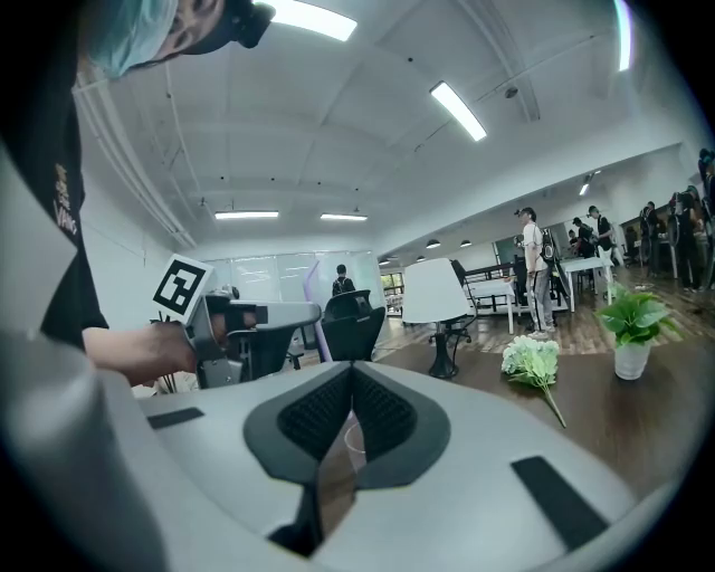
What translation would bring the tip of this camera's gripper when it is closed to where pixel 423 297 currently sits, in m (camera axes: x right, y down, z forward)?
(0.199, -0.011, 0.356)

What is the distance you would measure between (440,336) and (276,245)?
178.71 inches

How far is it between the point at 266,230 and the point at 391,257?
4.026 m

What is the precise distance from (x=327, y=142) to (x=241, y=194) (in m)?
2.157

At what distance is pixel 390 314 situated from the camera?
17.809 ft

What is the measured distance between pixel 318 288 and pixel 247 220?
8.760ft

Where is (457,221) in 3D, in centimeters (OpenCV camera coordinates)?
(220.1, -134.0, 326.2)

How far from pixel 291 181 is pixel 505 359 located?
442.1cm

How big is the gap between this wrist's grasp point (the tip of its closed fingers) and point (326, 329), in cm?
78.6

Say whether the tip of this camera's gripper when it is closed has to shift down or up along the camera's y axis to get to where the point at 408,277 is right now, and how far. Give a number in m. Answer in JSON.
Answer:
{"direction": "up", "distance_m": 0.070}

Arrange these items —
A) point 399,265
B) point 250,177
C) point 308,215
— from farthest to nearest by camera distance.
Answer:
point 399,265
point 308,215
point 250,177

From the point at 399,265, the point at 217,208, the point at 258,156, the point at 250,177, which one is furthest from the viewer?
the point at 399,265

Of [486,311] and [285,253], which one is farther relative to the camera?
[285,253]

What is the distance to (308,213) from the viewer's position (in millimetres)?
4757

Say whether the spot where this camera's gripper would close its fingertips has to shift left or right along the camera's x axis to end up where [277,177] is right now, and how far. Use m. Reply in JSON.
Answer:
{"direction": "left", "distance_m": 1.720}

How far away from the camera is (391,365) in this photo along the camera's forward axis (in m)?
0.634

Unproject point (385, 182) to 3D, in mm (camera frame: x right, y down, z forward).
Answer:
(776, -2663, 4068)

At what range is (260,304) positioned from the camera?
0.534 ft

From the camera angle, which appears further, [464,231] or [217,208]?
[464,231]

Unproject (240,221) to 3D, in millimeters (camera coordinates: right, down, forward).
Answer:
(-3021, -1599, 3769)

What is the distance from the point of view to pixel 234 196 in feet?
9.871

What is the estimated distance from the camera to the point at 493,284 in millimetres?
2195

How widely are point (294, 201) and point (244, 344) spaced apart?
4.599m

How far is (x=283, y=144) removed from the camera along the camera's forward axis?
93.46 inches

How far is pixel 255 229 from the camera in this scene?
3946 mm

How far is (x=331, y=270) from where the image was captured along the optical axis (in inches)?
189.19

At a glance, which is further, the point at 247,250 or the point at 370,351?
the point at 247,250
